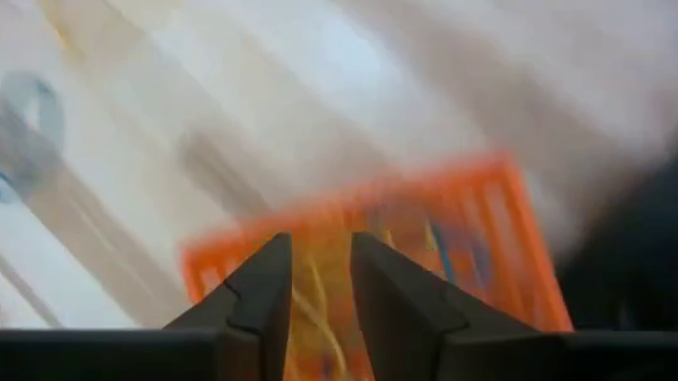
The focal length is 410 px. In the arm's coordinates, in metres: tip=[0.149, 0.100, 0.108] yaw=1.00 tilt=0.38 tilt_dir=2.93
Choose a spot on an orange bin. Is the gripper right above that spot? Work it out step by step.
Orange bin: at (470, 196)
Going straight down, the gripper lands at: (333, 209)
Error right in the picture ≈ 0.073 m
Error up in the picture ≈ 0.008 m
Picture right, in the arm's axes = (cos(yaw), sin(yaw)) = (cos(1.00), sin(1.00)) = (0.540, 0.841)
Picture up, in the arm's axes = (-sin(yaw), cos(yaw)) = (-0.841, 0.540)
Move = error right · picture right + error up · picture up = 0.073 · (0.540, 0.841) + 0.008 · (-0.841, 0.540) = (0.033, 0.066) m
New position = tip + move = (0.149, 0.100) + (0.033, 0.066) = (0.182, 0.166) m
Length of the move = √(0.033² + 0.066²) = 0.074 m
Lined up (within 0.02 m)? 0.074 ≥ 0.02, so no
